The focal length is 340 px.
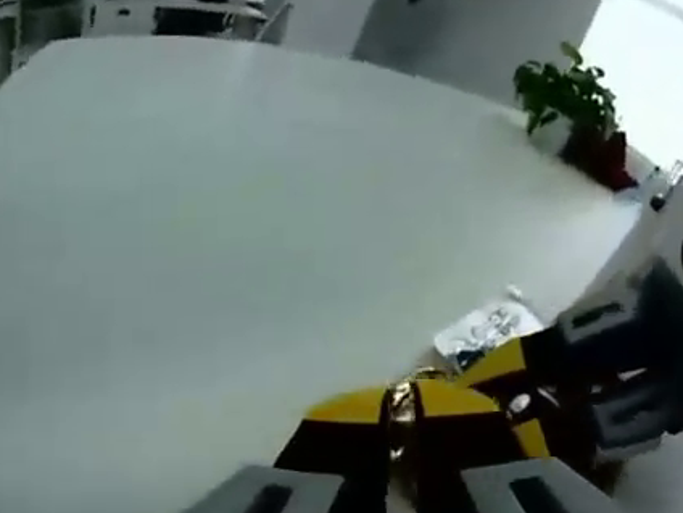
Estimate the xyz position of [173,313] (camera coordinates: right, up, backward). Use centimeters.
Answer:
(-8.8, -3.1, -16.0)

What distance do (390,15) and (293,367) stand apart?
12.331 feet

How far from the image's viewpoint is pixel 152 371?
0.437 feet

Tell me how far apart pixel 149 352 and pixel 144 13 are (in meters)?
2.151

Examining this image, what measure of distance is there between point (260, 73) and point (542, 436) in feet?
2.079

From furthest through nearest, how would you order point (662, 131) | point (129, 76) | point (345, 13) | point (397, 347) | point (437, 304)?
point (345, 13) > point (662, 131) > point (129, 76) > point (437, 304) > point (397, 347)

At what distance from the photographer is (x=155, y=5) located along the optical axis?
4.494 ft

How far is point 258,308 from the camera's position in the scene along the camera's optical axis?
0.180m

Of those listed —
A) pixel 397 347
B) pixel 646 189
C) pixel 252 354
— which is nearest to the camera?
pixel 252 354

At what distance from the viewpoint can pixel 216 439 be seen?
0.121m

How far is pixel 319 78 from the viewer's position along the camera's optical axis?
62.0 centimetres

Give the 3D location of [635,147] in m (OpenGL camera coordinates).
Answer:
(1.926, 0.690, -1.549)

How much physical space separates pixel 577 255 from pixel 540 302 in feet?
0.515

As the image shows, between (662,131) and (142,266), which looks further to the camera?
(662,131)

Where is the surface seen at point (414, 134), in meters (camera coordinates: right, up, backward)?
(0.111, 0.189, -0.498)

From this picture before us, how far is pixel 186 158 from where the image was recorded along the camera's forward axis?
26.8cm

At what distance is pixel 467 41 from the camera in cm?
235.1

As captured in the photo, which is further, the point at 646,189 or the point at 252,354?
the point at 646,189

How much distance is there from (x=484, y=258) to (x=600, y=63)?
97.26 inches

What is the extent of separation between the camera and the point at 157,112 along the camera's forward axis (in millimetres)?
321

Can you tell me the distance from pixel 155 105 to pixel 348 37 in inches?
110.71

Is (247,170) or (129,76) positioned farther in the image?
(129,76)

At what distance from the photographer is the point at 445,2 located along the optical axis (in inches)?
93.96
